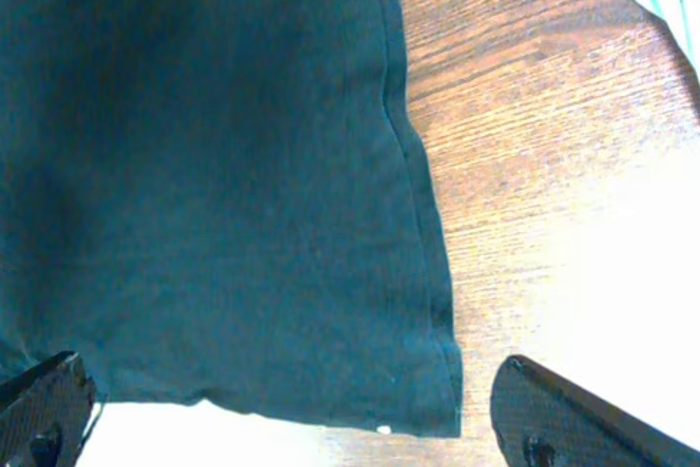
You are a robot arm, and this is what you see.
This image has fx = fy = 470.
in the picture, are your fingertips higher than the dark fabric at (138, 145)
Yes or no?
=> No
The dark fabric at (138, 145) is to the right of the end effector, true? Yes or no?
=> No
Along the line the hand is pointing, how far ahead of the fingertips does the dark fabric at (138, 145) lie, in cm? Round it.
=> 25 cm
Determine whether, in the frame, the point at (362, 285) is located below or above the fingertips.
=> Above
